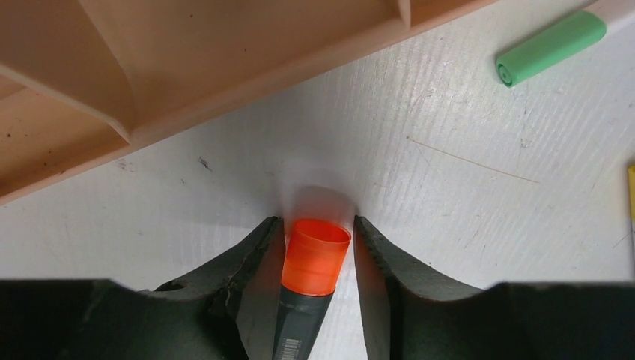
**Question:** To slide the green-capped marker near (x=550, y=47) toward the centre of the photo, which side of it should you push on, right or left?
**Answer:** Right.

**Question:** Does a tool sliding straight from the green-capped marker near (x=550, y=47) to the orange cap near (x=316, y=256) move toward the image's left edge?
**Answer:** Yes.

